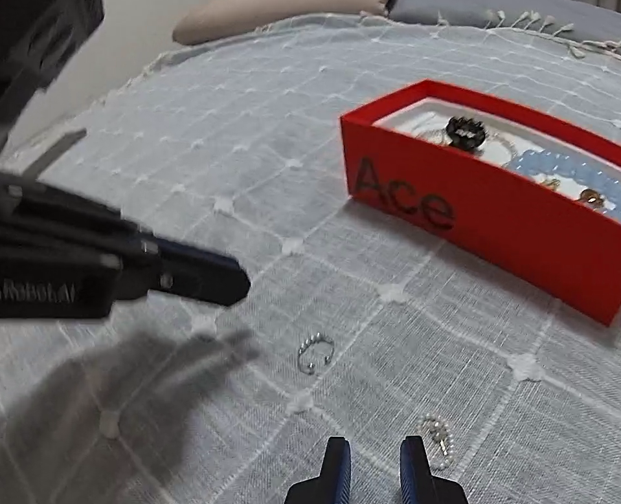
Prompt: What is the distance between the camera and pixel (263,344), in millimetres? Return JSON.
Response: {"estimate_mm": 185}

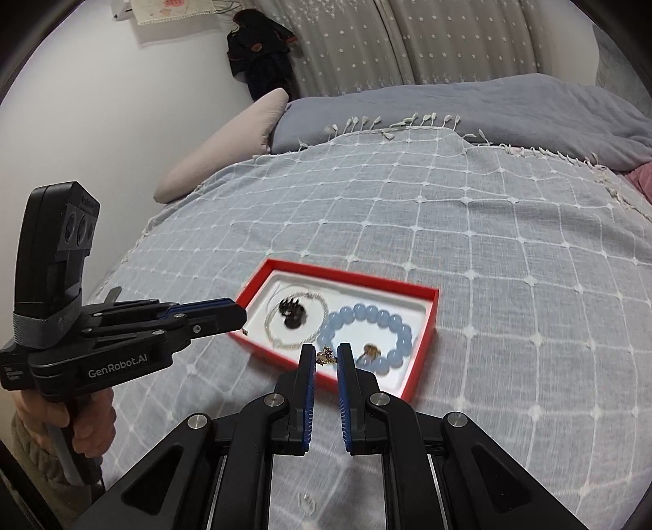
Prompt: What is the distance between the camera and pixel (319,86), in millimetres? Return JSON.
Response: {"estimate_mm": 1709}

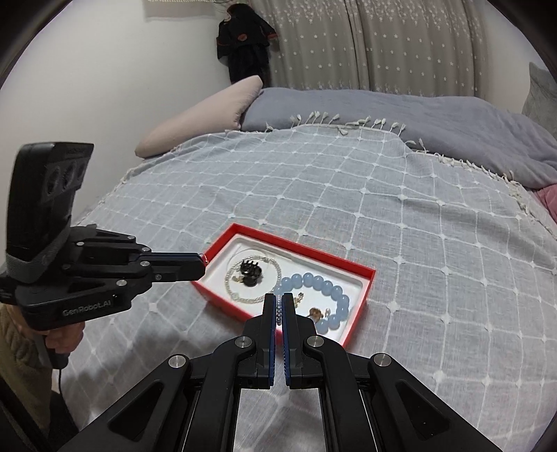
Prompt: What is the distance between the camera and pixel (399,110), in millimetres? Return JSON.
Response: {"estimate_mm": 609}

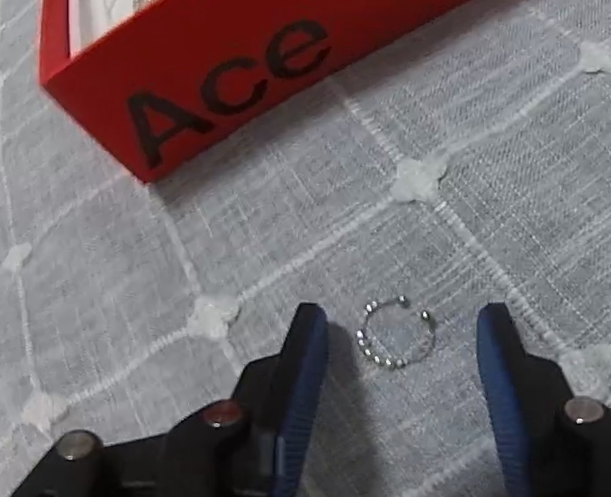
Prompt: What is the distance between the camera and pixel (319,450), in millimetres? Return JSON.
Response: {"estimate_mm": 118}

